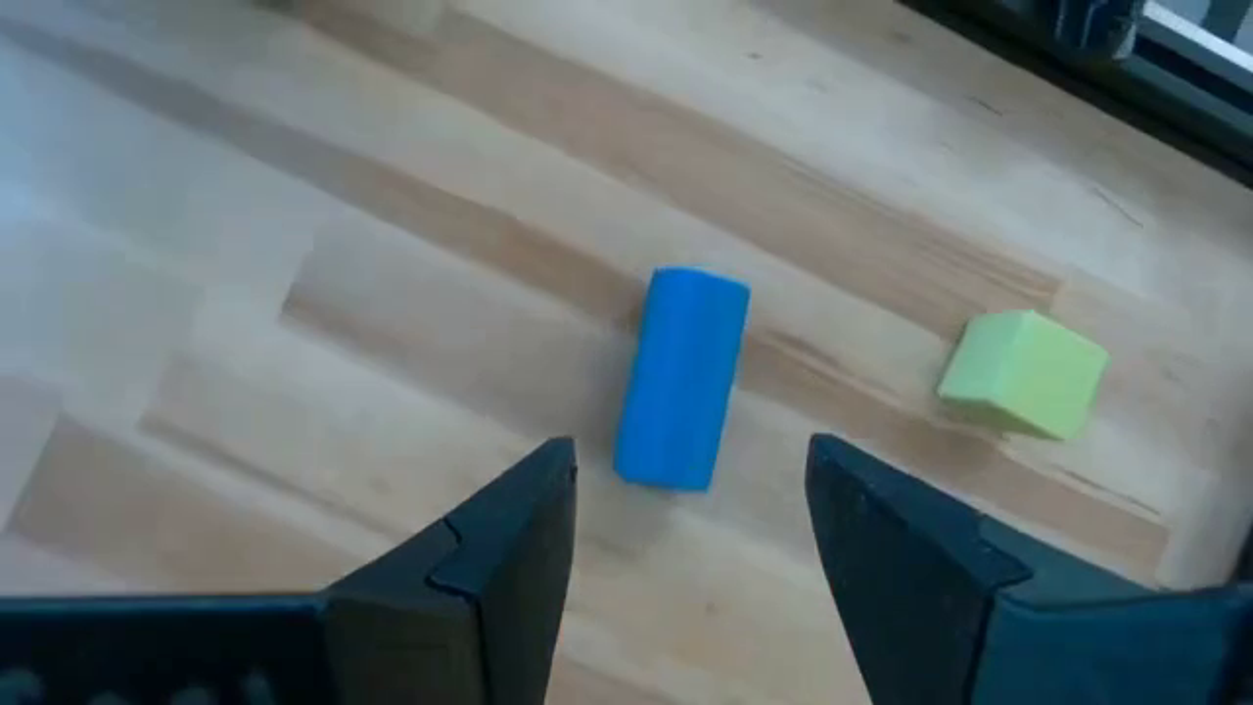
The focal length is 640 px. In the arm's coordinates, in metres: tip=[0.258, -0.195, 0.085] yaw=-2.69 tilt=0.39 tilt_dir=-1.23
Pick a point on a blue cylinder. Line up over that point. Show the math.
Blue cylinder: pixel (672, 422)
Where the gripper would land: (667, 427)
Gap right in the picture ≈ 0.001 m
Gap up in the picture ≈ 0.002 m
Picture right, in the arm's axes = (cos(yaw), sin(yaw)) = (cos(-2.69), sin(-2.69)) = (-0.900, -0.436)
Picture up, in the arm's axes = (-sin(yaw), cos(yaw)) = (0.436, -0.900)
Move = gap right · picture right + gap up · picture up = 0.001 · (-0.900, -0.436) + 0.002 · (0.436, -0.900) = (0.000, -0.002) m
Target = tip + move = (0.258, -0.195) + (0.000, -0.002) = (0.258, -0.197) m
Length of the move = √(0.000² + (-0.002)²) = 0.002 m
Lined up before moving (within 0.02 m)? 0.002 < 0.02, so yes
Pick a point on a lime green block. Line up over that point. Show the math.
Lime green block: pixel (1020, 380)
Where the gripper would land: (667, 427)
Gap right in the picture ≈ 0.104 m
Gap up in the picture ≈ 0.014 m
Picture right, in the arm's axes = (cos(yaw), sin(yaw)) = (cos(-2.69), sin(-2.69)) = (-0.900, -0.436)
Picture up, in the arm's axes = (-sin(yaw), cos(yaw)) = (0.436, -0.900)
Move = gap right · picture right + gap up · picture up = 0.104 · (-0.900, -0.436) + 0.014 · (0.436, -0.900) = (-0.087, -0.058) m
Target = tip + move = (0.258, -0.195) + (-0.087, -0.058) = (0.171, -0.253) m
Length of the move = √((-0.087)² + (-0.058)²) = 0.105 m
Lined up before moving (within 0.02 m)? 0.105 ≥ 0.02, so no
